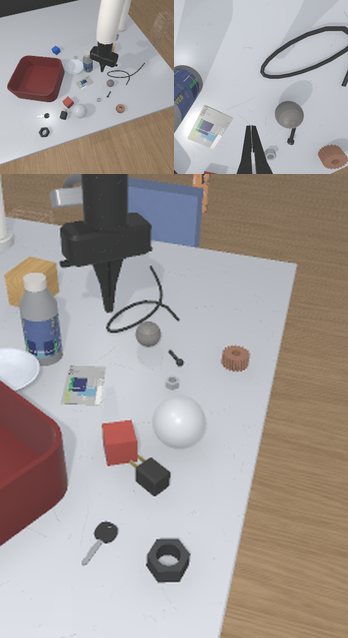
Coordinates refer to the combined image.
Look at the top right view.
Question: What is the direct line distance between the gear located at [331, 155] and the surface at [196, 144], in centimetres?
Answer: 24.4 centimetres

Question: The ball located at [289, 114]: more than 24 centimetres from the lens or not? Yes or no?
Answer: no

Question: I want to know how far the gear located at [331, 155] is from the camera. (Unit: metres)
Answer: 0.254 metres

